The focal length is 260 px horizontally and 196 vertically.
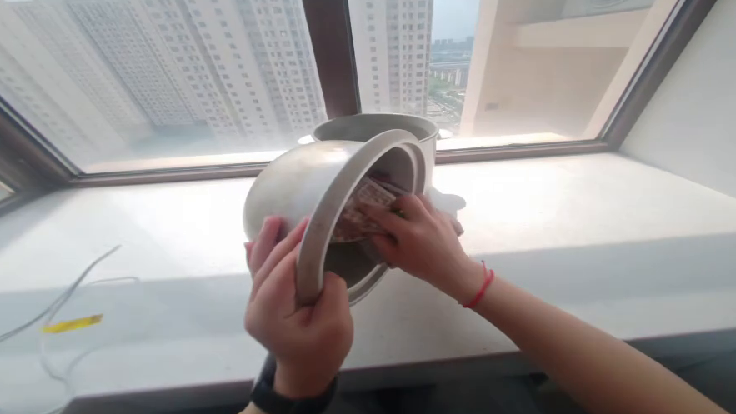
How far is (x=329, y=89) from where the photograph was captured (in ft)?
1.612

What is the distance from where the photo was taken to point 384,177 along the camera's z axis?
0.367 meters

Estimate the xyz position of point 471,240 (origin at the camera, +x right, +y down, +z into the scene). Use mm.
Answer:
(176, 71, 449)

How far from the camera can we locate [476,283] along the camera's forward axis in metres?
0.266

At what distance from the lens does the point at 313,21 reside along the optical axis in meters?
0.389

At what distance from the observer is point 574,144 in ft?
2.200

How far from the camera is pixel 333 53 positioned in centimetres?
43.2

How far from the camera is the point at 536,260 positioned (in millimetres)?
407

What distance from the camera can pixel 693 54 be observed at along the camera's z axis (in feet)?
1.370

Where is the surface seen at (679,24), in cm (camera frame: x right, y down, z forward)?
(61.6, -47.0, 39.9)

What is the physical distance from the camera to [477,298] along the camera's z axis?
10.54 inches

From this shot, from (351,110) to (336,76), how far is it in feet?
0.306

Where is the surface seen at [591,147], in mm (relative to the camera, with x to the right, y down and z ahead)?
(633, -223, 669)

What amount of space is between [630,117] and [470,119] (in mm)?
954
